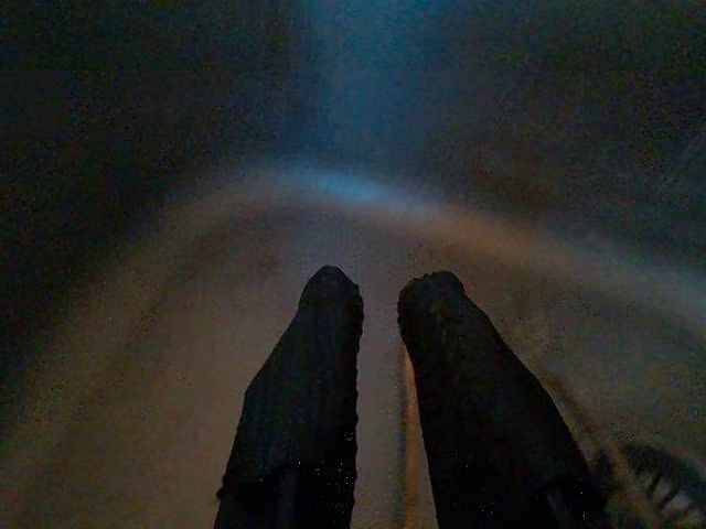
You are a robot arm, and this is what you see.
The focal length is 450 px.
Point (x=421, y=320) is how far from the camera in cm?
Seen from the camera, point (x=421, y=320) lies at a depth of 8.4 cm.
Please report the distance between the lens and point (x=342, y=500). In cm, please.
Seen from the camera, point (x=342, y=500) lies at a depth of 6.2 cm.
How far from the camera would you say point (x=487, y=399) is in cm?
The camera is separated from point (x=487, y=399) by 6.3 cm.
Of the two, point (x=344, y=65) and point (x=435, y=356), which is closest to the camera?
Of point (x=435, y=356) and point (x=344, y=65), the one nearer the lens is point (x=435, y=356).
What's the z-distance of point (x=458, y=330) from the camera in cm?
From the viewpoint of this photo, point (x=458, y=330) is 7.6 cm away.
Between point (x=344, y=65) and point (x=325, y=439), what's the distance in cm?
Going straight from point (x=344, y=65) to point (x=325, y=439) covers 24.2 cm.
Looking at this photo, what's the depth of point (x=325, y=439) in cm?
Point (x=325, y=439) lies at roughly 6.0 cm from the camera.
